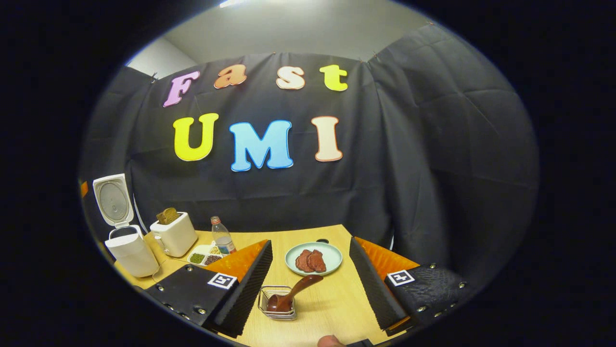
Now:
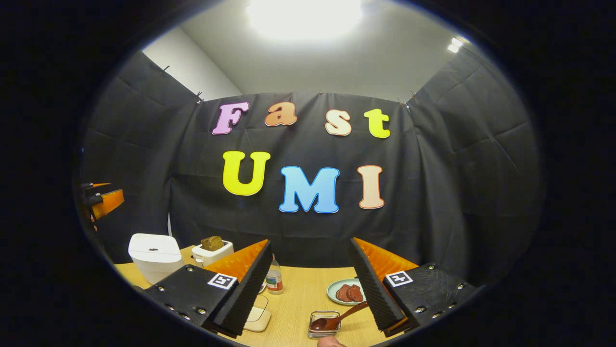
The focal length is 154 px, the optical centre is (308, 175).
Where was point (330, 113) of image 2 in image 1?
[282, 70]
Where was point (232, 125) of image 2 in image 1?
[182, 94]
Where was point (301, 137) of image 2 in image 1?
[250, 94]
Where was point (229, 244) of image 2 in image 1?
[184, 214]
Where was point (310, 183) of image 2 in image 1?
[260, 137]
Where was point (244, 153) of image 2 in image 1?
[193, 117]
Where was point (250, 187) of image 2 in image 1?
[200, 151]
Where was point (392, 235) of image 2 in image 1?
[355, 191]
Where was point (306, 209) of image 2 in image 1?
[259, 166]
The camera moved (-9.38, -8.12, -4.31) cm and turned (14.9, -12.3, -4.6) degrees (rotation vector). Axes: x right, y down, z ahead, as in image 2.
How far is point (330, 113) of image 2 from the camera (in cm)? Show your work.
Same point in image 1: (282, 70)
Lens distortion: too large to triangulate
Estimated depth ≈ 110.8 cm
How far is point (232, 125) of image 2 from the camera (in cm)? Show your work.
Same point in image 1: (182, 94)
Lens distortion: too large to triangulate
Estimated depth ≈ 106.5 cm
